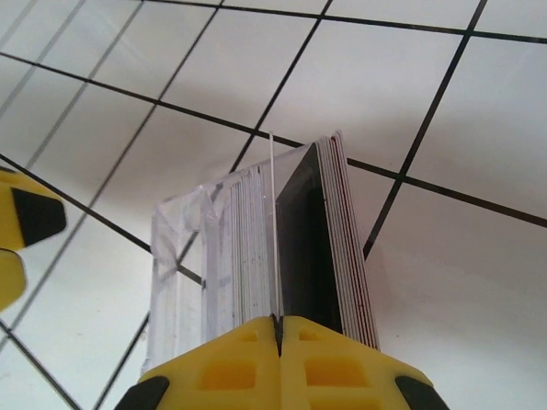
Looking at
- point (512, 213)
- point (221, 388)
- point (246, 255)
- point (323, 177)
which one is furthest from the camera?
point (512, 213)

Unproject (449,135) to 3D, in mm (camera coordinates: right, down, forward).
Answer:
(94, -37, 193)

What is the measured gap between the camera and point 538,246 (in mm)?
160

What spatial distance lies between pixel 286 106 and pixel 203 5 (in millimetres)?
153

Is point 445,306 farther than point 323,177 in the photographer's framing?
Yes

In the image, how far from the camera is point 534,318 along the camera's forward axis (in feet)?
0.49

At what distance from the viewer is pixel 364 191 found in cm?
19.9

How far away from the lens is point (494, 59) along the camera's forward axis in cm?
20.0

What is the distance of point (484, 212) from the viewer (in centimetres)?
17.3

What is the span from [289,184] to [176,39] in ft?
0.77

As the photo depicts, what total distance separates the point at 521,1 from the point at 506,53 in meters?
0.04

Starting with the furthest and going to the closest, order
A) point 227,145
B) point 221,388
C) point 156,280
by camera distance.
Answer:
point 227,145, point 156,280, point 221,388

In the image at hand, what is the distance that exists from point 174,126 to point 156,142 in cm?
1.8

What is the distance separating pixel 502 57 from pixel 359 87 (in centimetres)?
7.8

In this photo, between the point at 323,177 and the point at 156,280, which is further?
the point at 156,280

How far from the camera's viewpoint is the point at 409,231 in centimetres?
18.3

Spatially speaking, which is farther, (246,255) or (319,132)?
(319,132)

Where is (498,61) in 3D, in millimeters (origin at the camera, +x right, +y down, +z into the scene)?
(124, -79, 199)

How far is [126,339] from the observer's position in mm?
218

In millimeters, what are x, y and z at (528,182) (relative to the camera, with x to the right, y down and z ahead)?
(121, -11, 171)

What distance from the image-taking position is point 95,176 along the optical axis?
0.931ft

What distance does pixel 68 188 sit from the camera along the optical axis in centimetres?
29.0

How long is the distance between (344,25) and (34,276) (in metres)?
0.29
